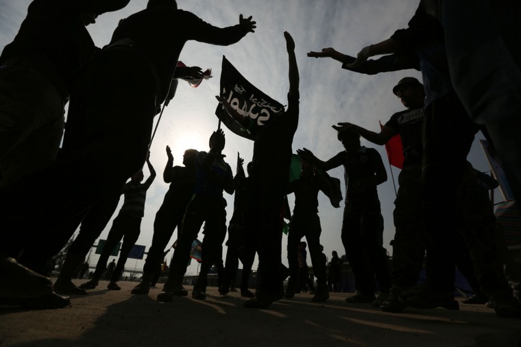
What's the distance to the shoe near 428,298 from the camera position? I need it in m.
about 1.62 m
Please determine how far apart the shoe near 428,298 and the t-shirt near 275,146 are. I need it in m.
about 1.37 m
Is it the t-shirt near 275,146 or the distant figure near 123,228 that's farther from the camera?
the distant figure
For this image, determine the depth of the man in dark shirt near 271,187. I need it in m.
about 2.21 m
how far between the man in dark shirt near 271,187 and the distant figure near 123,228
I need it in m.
about 2.49 m
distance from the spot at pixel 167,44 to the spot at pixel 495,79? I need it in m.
about 1.48 m
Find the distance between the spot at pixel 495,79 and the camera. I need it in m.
about 0.96 m
